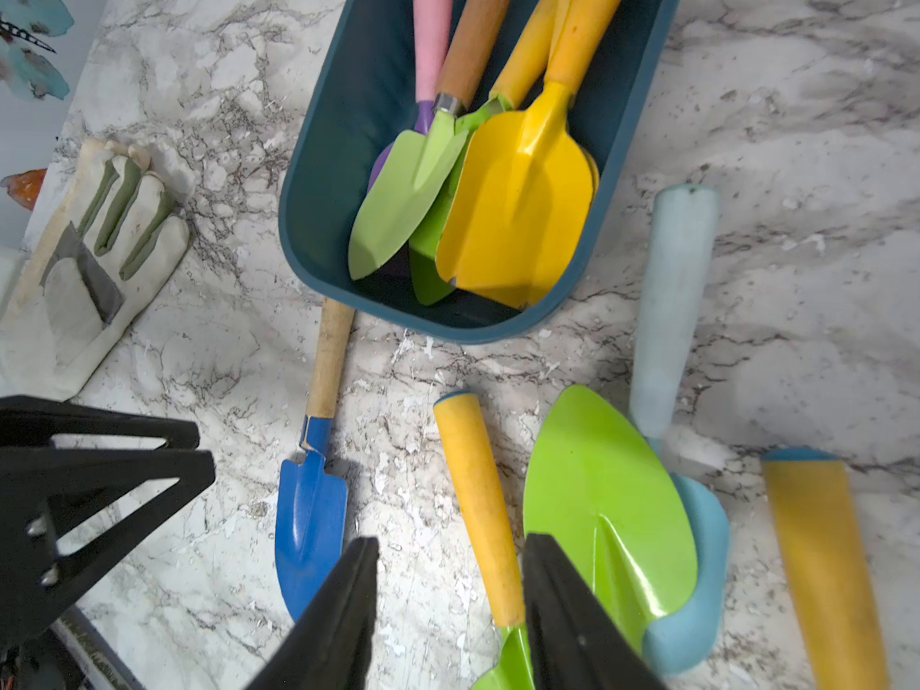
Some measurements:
### sideways and vertical correction to aim the gripper at the yellow shovel at [528, 178]?
1.7 inches to the right / 2.7 inches up

### Should the end effector go left or right so it's aligned with the blue shovel at [309, 492]?
left

